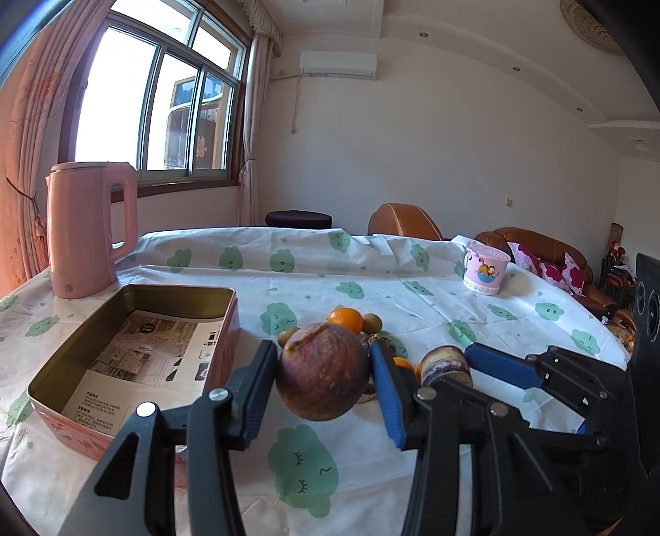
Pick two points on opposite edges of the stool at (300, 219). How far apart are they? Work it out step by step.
True span ≈ 57.6 cm
Edges: (265, 217), (331, 221)
Apparent span = sqrt((331 - 265)^2 + (221 - 217)^2) = 66 px
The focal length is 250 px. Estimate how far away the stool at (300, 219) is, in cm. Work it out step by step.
Distance from the camera = focal length * true span / apparent span = 250 * 57.6 / 66 = 218.2 cm
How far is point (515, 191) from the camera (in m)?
2.174
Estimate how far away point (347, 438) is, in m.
0.156
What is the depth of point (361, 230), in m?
2.577
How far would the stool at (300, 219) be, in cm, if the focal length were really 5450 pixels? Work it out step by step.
Distance from the camera = focal length * true span / apparent span = 5450 * 57.6 / 66 = 4756.4 cm
